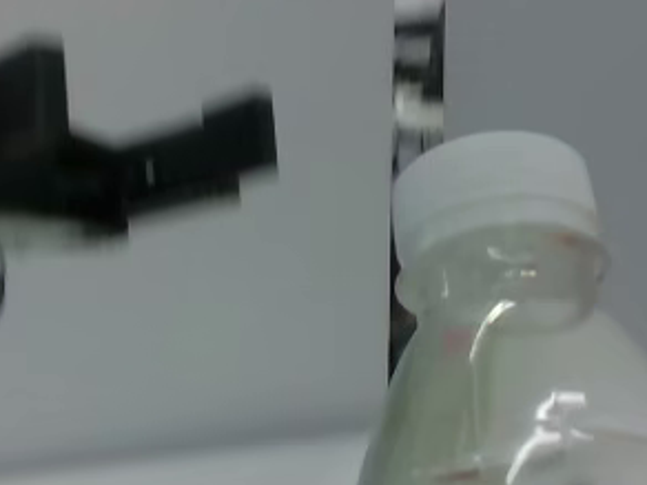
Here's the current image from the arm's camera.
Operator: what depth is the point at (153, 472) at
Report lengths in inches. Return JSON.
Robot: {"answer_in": 32.3}
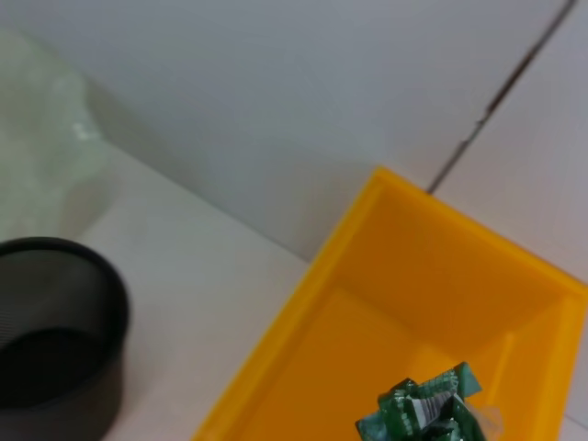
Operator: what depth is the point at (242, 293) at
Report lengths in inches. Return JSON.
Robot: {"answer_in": 15.2}
